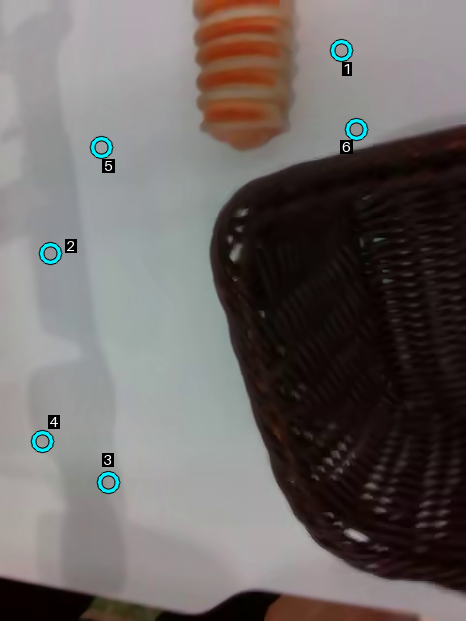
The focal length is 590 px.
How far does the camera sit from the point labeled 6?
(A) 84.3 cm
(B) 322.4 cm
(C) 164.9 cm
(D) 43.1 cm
D
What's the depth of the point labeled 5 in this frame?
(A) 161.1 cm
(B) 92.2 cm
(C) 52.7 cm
C
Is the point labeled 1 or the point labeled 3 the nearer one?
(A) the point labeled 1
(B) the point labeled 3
A
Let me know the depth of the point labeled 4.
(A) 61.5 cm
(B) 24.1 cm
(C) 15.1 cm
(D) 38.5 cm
A
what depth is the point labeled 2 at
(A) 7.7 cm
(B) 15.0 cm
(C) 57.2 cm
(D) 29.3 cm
C
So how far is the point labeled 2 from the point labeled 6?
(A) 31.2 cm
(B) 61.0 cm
A
